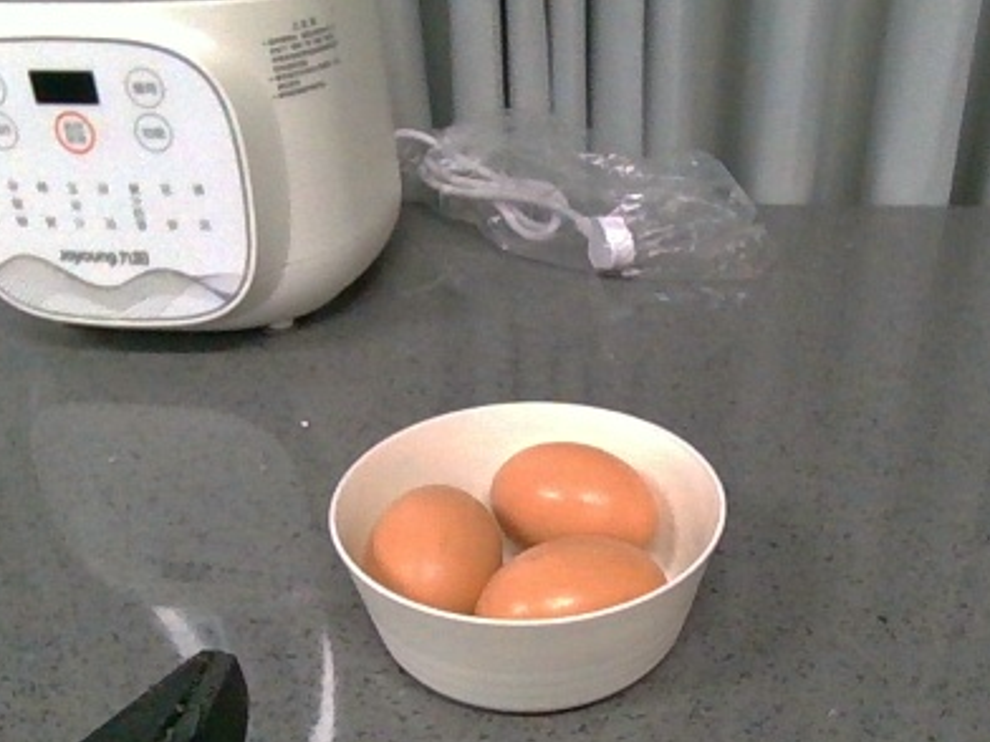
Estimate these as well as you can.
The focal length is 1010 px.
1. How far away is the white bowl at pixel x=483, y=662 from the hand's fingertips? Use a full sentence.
The distance from the fingertips to the white bowl is 17.4 centimetres.
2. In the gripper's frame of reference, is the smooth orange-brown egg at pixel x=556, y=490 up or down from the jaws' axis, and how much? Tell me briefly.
Move 10.4 centimetres down.
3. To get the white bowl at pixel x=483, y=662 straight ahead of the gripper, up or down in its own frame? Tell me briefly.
It's down.
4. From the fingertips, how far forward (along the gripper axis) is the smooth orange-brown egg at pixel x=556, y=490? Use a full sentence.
The forward offset of the smooth orange-brown egg at pixel x=556, y=490 from the gripper's fingertips along the approach axis is 20.1 centimetres.
